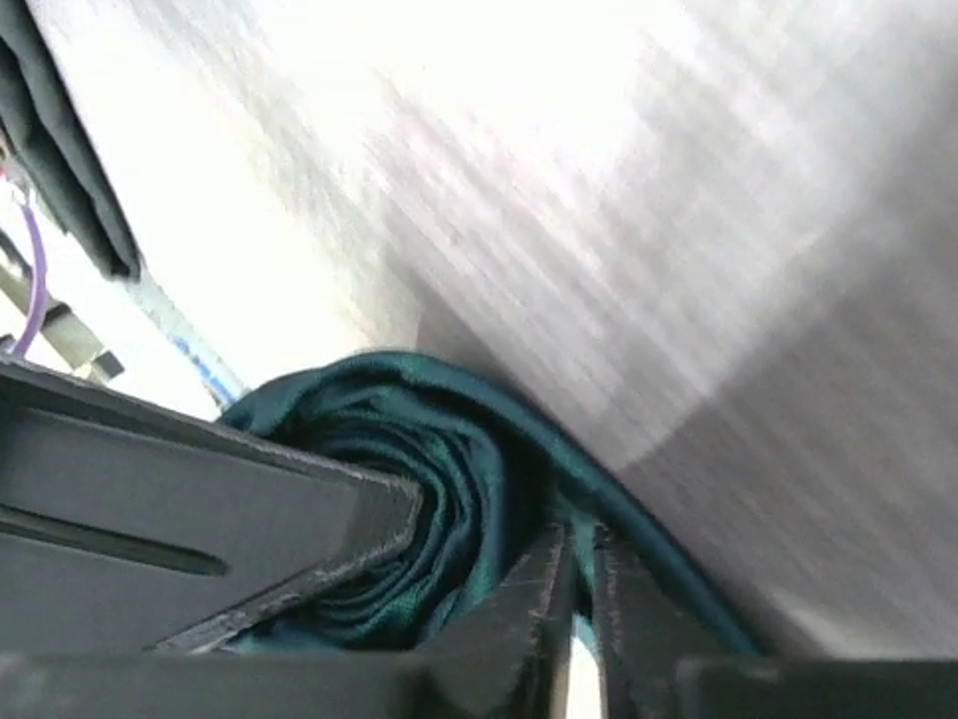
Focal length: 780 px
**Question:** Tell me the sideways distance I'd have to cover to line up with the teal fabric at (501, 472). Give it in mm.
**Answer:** 14 millimeters left

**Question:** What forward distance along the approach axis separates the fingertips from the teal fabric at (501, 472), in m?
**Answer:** 0.006 meters

